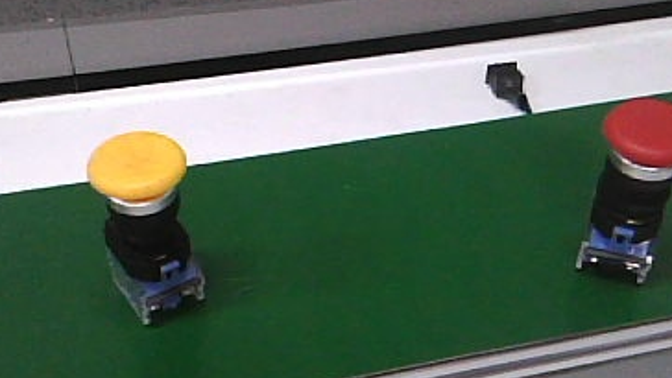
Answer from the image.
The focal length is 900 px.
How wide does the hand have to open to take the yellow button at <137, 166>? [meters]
0.035
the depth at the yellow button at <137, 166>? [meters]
0.336
